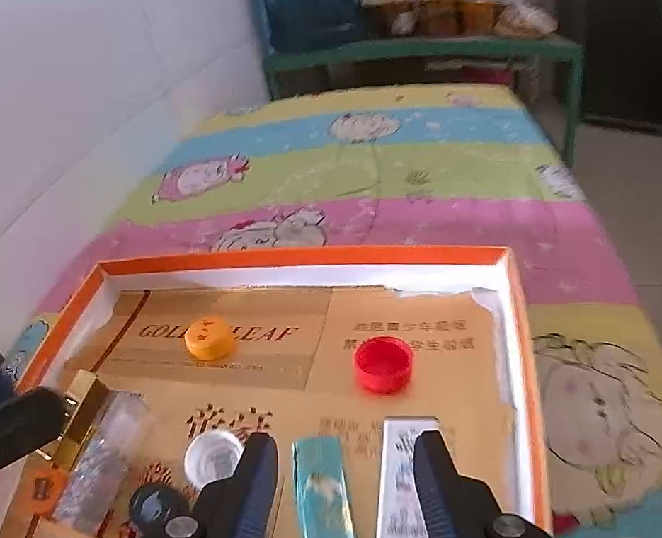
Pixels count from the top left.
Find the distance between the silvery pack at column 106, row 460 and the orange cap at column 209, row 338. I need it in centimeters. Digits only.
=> 9.3
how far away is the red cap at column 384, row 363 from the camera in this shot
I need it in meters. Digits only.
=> 0.219
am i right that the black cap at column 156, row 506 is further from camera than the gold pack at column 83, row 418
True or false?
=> False
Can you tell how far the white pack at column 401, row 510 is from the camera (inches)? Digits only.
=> 6.0
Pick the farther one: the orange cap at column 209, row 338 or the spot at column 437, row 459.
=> orange cap at column 209, row 338
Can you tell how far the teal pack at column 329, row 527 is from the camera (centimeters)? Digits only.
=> 15.1
